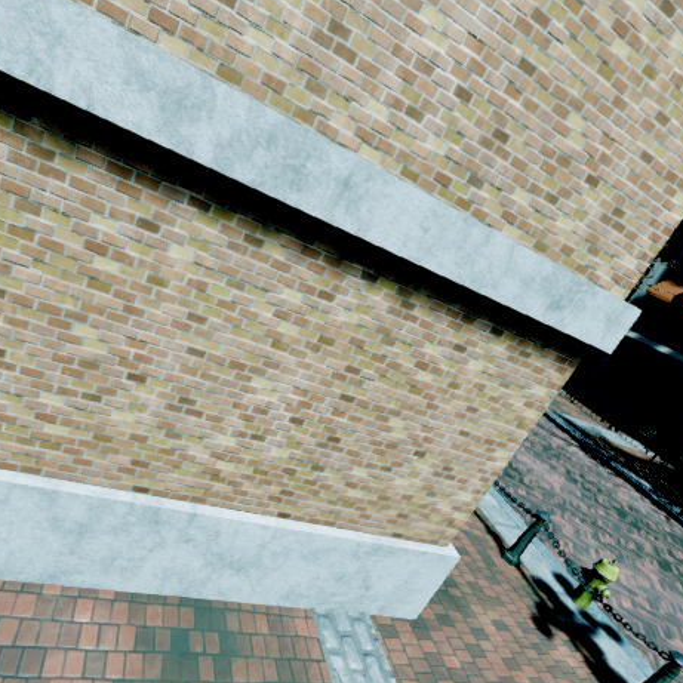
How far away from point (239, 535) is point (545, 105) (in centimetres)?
360

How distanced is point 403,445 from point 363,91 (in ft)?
8.28

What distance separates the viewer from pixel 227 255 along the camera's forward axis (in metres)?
2.79

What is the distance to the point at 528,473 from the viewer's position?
10.8 m

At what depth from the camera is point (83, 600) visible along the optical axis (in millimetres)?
3223

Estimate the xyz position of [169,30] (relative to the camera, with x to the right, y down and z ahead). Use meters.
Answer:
(-0.83, -1.48, 2.28)

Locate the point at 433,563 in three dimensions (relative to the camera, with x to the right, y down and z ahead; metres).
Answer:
(0.85, 2.10, 4.45)

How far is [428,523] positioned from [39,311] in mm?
3591

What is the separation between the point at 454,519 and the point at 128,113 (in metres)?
4.07

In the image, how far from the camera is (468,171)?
10.1 ft

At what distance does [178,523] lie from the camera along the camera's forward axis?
335 cm

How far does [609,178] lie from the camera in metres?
3.42

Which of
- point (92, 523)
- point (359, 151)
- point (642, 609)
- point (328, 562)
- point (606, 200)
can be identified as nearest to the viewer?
point (359, 151)

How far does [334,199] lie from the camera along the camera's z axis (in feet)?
9.06

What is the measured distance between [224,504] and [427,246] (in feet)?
7.84

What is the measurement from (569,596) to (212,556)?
536 cm

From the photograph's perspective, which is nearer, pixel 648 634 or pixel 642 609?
pixel 648 634

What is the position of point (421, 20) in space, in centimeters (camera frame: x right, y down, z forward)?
(41, -168, 264)

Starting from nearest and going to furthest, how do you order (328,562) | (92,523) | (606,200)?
(92,523) < (606,200) < (328,562)

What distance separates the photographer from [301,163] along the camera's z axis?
2.63m

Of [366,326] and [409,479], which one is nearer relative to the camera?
[366,326]

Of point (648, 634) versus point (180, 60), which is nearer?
point (180, 60)

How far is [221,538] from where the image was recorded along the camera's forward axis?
353 centimetres
